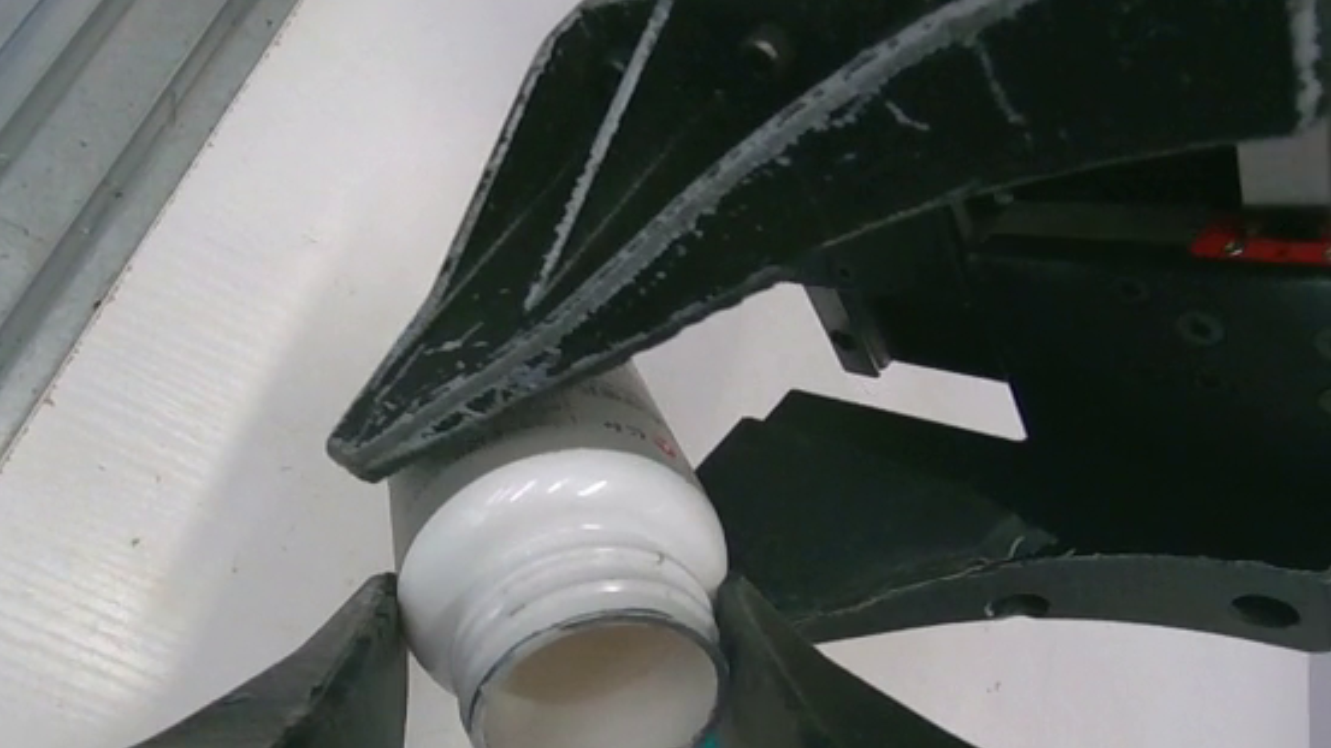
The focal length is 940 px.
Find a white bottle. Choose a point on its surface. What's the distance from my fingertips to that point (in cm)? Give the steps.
Where the fingertips would meet: pixel (565, 601), depth: about 14.9 cm
White bottle: pixel (562, 542), depth: about 12.4 cm
Ahead = object depth - fingertip depth = 12.4 - 14.9 = -2.5 cm
Right of the fingertips: about 0.0 cm
Down from the fingertips: about -1.1 cm
Straight-line distance = sqrt(ahead^2 + right^2 + down^2) = sqrt((-2.5)^2 + 0.0^2 + (-1.1)^2) = 2.7 cm
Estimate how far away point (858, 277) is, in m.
0.16
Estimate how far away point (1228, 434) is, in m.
0.13
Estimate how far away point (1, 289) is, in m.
0.27
